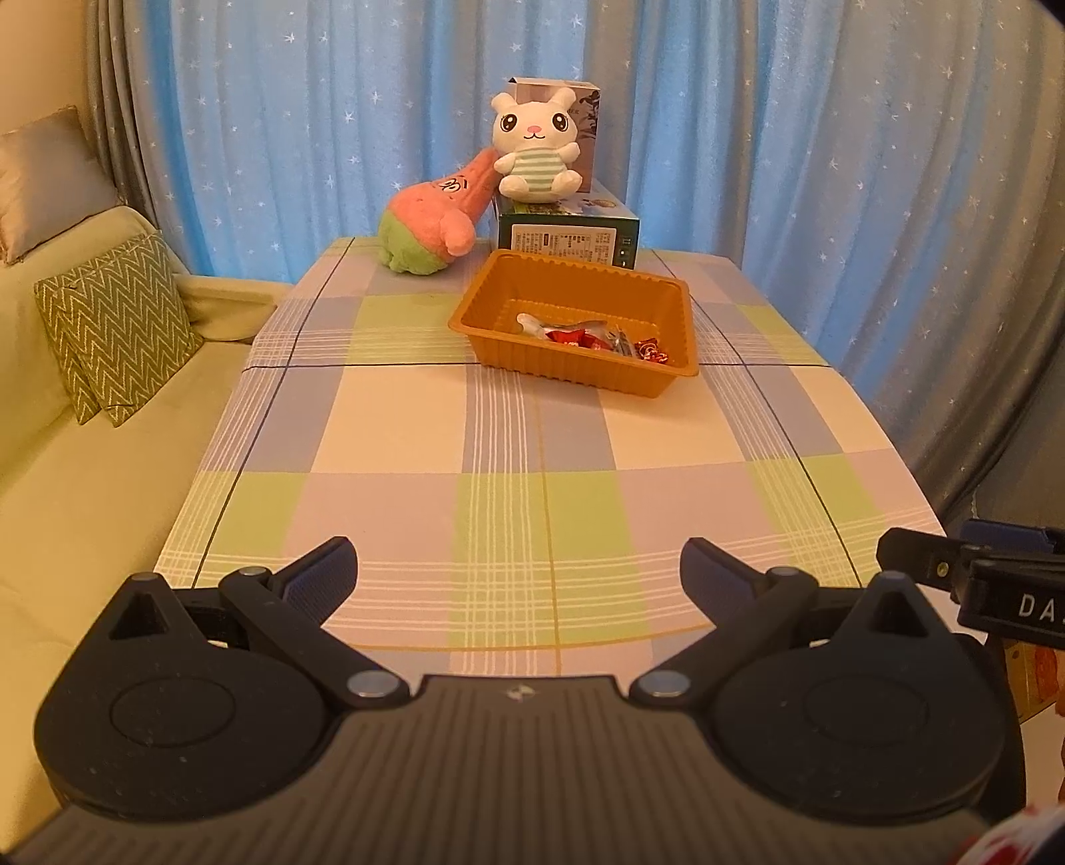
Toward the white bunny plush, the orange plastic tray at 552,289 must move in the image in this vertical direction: up.
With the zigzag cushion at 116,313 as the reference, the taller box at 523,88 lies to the right in the picture.
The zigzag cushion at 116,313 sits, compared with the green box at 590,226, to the left in the photo.
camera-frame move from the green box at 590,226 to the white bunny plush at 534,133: 8.0 cm to the left, 12.8 cm up and 5.0 cm back
